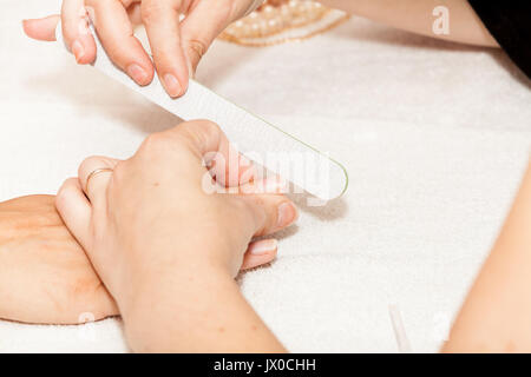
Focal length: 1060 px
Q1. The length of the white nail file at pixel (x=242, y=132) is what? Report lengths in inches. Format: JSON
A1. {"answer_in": 6.5}

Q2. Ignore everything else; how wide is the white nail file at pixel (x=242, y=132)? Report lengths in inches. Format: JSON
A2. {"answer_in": 0.7}

